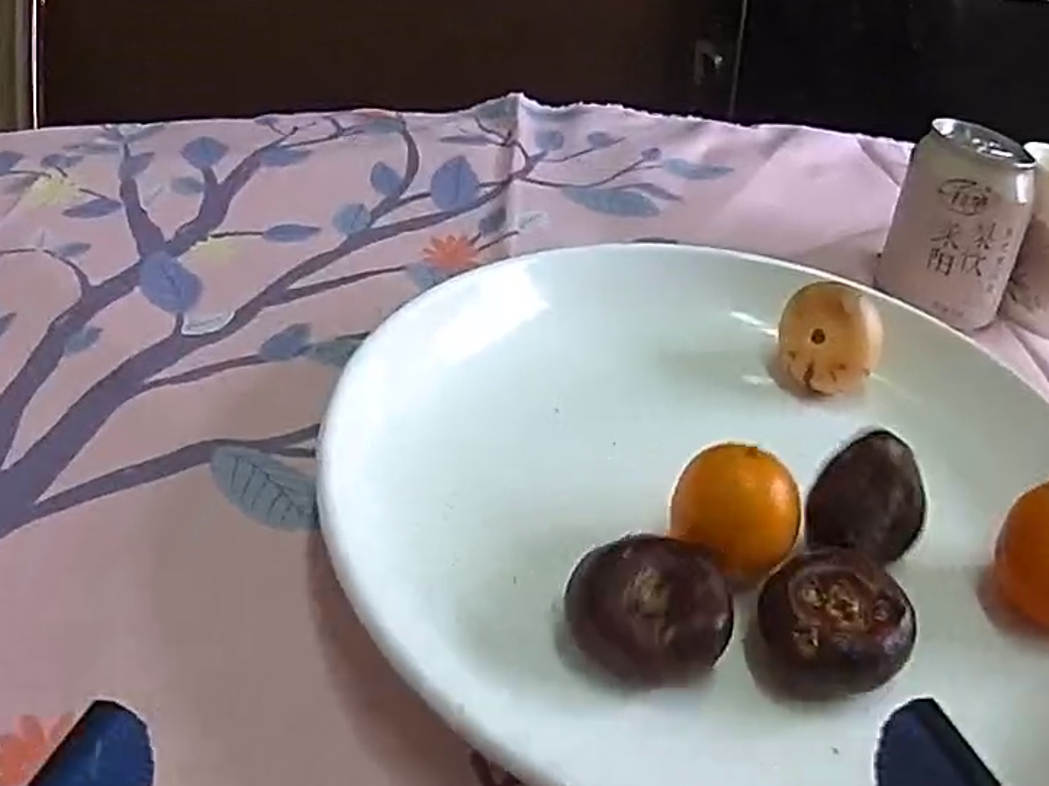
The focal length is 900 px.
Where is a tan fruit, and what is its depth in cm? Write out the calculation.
Position in the image: (832, 358)
Opposite edges: (828, 283), (828, 398)
Apparent size = 398 - 283 = 115 px
True size ~ 4.2 cm
Depth = focal length * true size / apparent size = 900 * 4.2 / 115 = 32.9 cm
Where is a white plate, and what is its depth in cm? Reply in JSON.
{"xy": [498, 409], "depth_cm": 29.3}
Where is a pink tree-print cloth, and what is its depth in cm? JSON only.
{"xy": [19, 438], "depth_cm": 27.5}
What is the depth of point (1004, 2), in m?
0.95
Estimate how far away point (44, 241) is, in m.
0.38
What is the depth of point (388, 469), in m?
0.24
